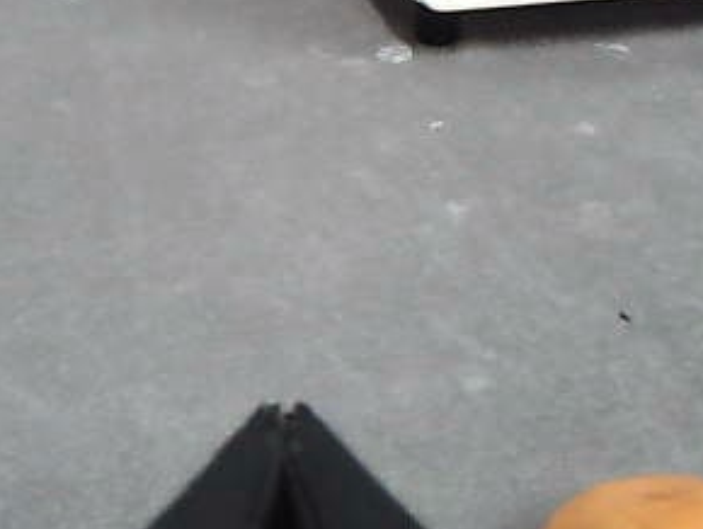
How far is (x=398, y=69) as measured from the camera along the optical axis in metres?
0.445

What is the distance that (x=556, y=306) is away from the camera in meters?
0.334

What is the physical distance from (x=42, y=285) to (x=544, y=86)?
21.7cm

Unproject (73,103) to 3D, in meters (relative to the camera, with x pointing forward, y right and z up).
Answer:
(0.412, -0.106, 0.062)

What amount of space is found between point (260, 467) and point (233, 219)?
0.828 ft

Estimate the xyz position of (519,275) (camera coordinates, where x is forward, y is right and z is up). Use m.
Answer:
(0.345, 0.052, -0.003)

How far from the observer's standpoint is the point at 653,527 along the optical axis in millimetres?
201

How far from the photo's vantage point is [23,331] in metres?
0.311

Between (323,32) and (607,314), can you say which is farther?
(323,32)

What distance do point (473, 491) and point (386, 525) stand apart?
0.598 ft

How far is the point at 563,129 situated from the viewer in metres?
0.413

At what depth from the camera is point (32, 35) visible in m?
0.454

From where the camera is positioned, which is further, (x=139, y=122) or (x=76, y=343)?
(x=139, y=122)

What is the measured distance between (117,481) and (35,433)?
2.8 cm

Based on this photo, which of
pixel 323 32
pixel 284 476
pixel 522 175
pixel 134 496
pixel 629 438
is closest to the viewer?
pixel 284 476

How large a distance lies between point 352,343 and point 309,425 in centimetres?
19.2

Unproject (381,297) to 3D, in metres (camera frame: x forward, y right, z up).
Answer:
(0.333, 0.009, -0.010)

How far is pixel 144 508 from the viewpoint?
26.5cm

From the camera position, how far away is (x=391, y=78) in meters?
0.439

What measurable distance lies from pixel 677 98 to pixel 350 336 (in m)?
0.192

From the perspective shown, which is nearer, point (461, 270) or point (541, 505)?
point (541, 505)

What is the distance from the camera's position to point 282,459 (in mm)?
113

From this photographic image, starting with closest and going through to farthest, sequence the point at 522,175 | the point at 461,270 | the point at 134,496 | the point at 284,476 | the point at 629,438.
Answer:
1. the point at 284,476
2. the point at 134,496
3. the point at 629,438
4. the point at 461,270
5. the point at 522,175
